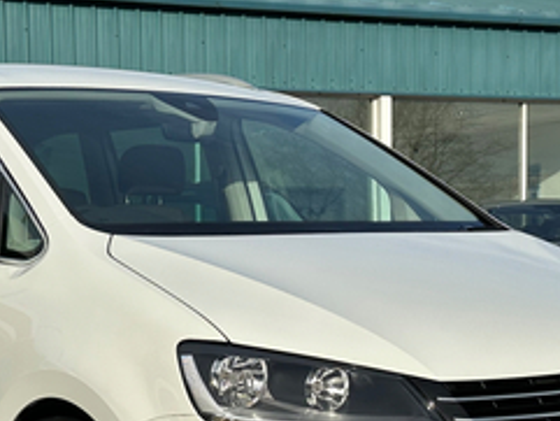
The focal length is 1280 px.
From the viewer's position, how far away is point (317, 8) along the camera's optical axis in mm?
15167

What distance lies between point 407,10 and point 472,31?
3.45 feet

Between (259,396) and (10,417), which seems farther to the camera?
(10,417)

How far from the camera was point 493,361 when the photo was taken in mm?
2901

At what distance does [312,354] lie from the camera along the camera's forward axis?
2.84 meters

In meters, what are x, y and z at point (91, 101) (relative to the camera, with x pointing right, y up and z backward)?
(-0.60, 0.35, -4.14)

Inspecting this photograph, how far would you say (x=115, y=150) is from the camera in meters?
3.92

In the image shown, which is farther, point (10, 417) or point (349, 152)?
point (349, 152)

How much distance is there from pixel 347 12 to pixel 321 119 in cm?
1077

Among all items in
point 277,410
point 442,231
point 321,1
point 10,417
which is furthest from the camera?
point 321,1

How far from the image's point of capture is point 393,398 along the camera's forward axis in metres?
2.82

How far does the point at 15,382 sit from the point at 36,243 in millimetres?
392

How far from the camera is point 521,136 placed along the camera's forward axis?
16701 mm

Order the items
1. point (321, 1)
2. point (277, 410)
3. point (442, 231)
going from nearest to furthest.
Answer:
point (277, 410), point (442, 231), point (321, 1)

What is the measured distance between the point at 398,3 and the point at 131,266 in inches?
514

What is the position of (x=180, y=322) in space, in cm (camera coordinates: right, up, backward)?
(-23, -25, -292)

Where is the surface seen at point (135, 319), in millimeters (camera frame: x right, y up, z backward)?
(-339, -257, -3002)

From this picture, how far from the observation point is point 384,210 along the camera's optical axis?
4.13m

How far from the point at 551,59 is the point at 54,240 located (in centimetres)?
1408

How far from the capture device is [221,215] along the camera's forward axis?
3865mm

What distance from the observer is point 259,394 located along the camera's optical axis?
281cm

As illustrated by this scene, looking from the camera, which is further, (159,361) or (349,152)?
(349,152)

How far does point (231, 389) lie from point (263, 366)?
90 mm
